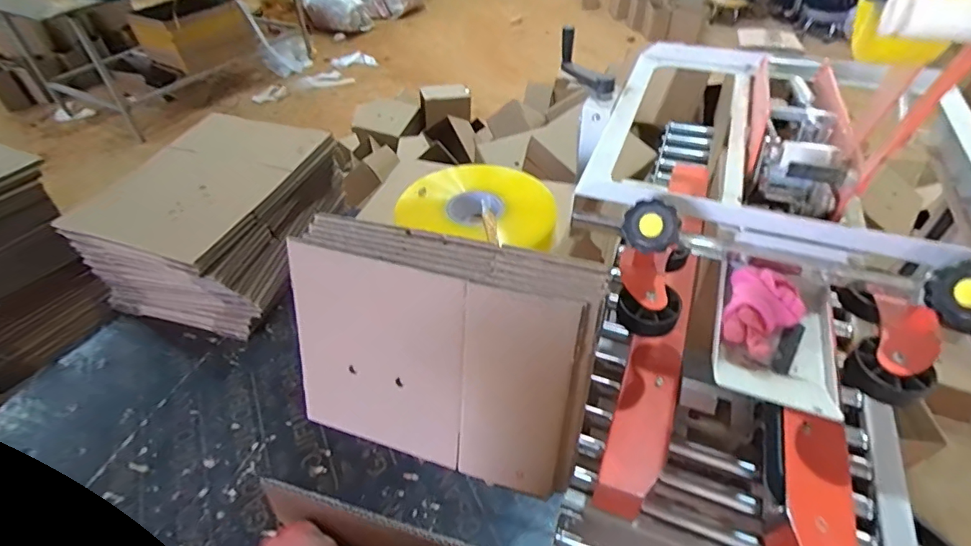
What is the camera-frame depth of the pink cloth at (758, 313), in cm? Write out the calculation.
Edges: (780, 272), (734, 346)
Actual size parallel to the image plane ~ 10.3 cm
Apparent size = sqrt((780 - 734)**2 + (346 - 272)**2) = 87 px
Focal length ~ 490 px
Depth = focal length * actual size / apparent size = 490 * 10.3 / 87 = 58.0 cm
